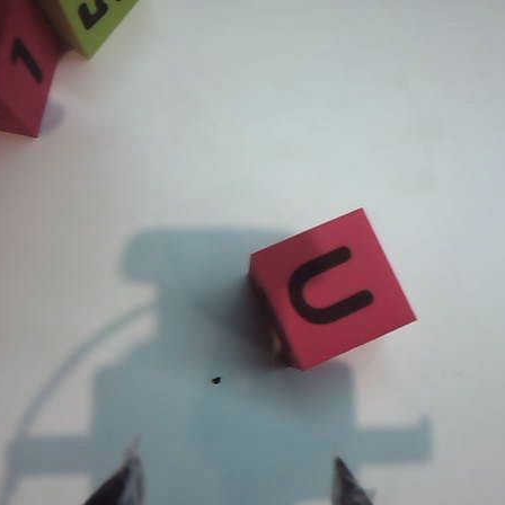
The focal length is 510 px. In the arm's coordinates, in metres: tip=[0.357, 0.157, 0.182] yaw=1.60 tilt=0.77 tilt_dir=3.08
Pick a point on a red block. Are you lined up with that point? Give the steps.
Red block: at (329, 288)
Spot straight below the gripper: (239, 417)
Error right in the image ≈ 0.034 m
Error up in the image ≈ 0.052 m
Image right, in the arm's axes = (cos(yaw), sin(yaw)) = (cos(1.60), sin(1.60)) = (-0.029, 1.000)
Image up, in the arm's axes = (-sin(yaw), cos(yaw)) = (-1.000, -0.029)
Move = error right × image right + error up × image up = 0.034 × (-0.029, 1.000) + 0.052 × (-1.000, -0.029) = (-0.053, 0.032) m
Goal = tip + move = (0.357, 0.157) + (-0.053, 0.032) = (0.304, 0.189) m
Distance to move = √((-0.053)² + 0.032²) = 0.062 m
Lined up (within 0.02 m)? 0.062 ≥ 0.02, so no
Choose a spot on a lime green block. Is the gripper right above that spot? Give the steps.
Lime green block: at (85, 23)
Spot straight below the gripper: (239, 417)
Error right in the image ≈ -0.078 m
Error up in the image ≈ 0.176 m
Image right, in the arm's axes = (cos(yaw), sin(yaw)) = (cos(1.60), sin(1.60)) = (-0.029, 1.000)
Image up, in the arm's axes = (-sin(yaw), cos(yaw)) = (-1.000, -0.029)
Move = error right × image right + error up × image up = -0.078 × (-0.029, 1.000) + 0.176 × (-1.000, -0.029) = (-0.174, -0.083) m
Goal = tip + move = (0.357, 0.157) + (-0.174, -0.083) = (0.183, 0.074) m
Distance to move = √((-0.174)² + (-0.083)²) = 0.193 m
Lined up (within 0.02 m)? 0.193 ≥ 0.02, so no
